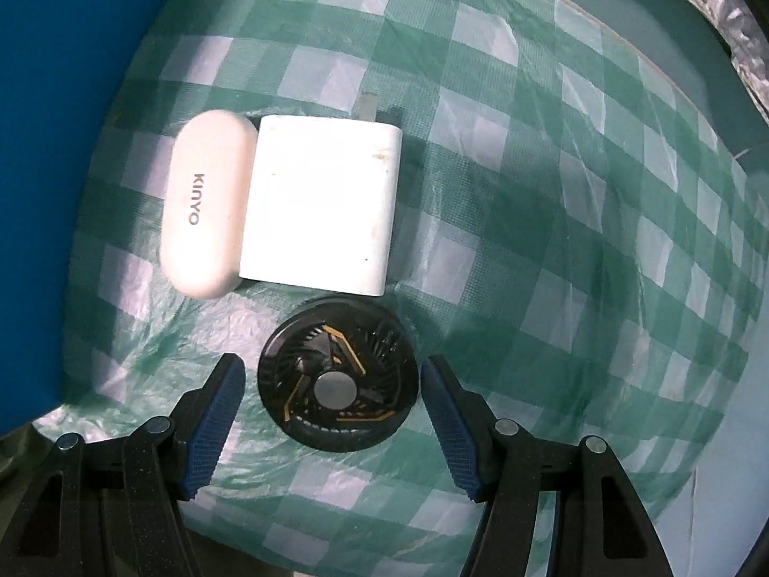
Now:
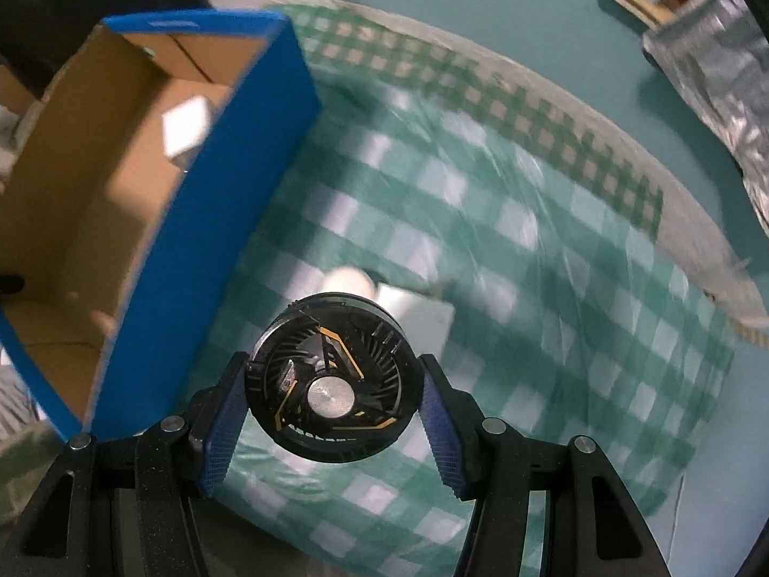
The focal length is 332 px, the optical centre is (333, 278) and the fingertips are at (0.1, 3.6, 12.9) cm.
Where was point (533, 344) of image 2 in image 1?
[549, 201]
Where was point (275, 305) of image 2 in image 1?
[137, 208]
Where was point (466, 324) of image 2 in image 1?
[430, 170]
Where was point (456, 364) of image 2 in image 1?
[420, 245]
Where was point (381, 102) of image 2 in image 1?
out of view
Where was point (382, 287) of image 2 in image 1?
[264, 124]
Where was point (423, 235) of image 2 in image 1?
[335, 56]
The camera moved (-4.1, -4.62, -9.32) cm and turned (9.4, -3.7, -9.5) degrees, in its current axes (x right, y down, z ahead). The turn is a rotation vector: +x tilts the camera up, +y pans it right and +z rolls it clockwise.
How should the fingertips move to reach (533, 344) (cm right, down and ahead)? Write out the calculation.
Match in image 1: (549, 201)
Lens distortion: too large to triangulate
Depth: about 21.3 cm
Right of the camera: about 15.1 cm
Down from the camera: about 5.0 cm
From the fingertips = (right, down, depth) - fingertips = (15.1, 5.0, 21.3) - (0.1, 3.6, 12.9) = (15.0, 1.4, 8.4) cm
Would the fingertips close on that exact spot? no
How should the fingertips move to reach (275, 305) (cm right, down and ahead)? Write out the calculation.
Match in image 1: (137, 208)
Lens distortion: too large to triangulate
Depth: about 24.4 cm
Right of the camera = (x - centre x) * depth / focal length = (275 - 333) * 24.4 / 332 = -4.3 cm
Down from the camera = (y - centre y) * depth / focal length = (305 - 278) * 24.4 / 332 = 2.0 cm
From the fingertips = (right, down, depth) - fingertips = (-4.3, 2.0, 24.4) - (0.1, 3.6, 12.9) = (-4.4, -1.6, 11.5) cm
Would the fingertips close on that exact spot? no
